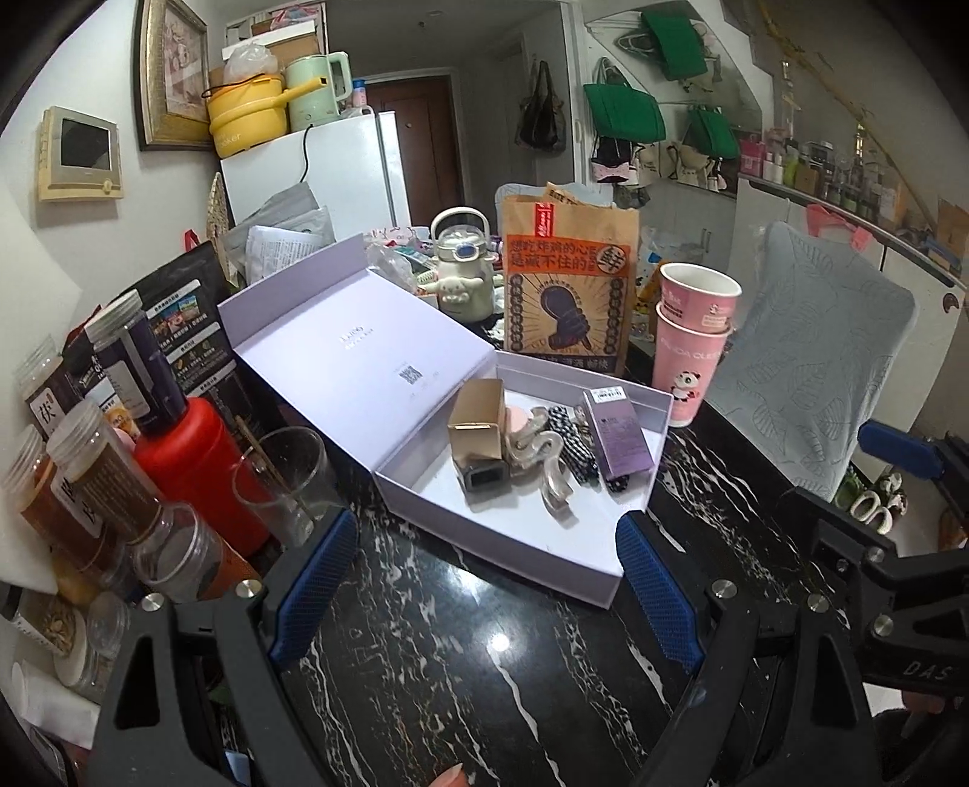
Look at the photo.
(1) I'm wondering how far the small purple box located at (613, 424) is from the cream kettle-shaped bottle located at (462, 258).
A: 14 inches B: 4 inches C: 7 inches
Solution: A
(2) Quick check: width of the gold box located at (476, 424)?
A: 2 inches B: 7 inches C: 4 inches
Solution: A
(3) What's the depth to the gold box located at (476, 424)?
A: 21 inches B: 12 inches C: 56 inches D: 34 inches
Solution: B
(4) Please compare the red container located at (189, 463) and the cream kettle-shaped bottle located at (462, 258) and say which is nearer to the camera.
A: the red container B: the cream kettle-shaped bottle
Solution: A
